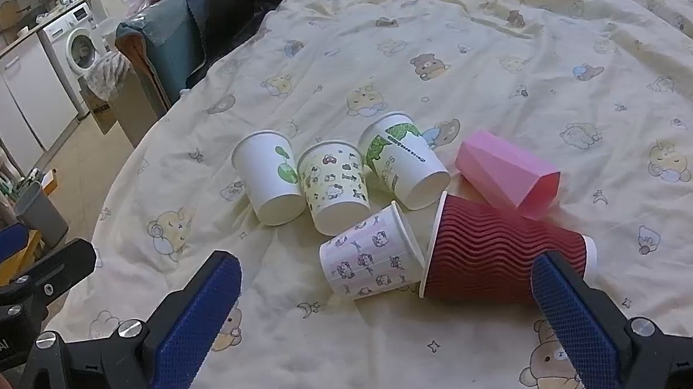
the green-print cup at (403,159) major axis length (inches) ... 3.9
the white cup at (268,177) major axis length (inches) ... 4.0
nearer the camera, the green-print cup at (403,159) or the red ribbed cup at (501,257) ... red ribbed cup
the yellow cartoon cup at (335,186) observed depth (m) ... 0.315
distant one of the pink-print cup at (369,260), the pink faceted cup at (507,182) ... pink faceted cup
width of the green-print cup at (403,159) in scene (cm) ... 5.9
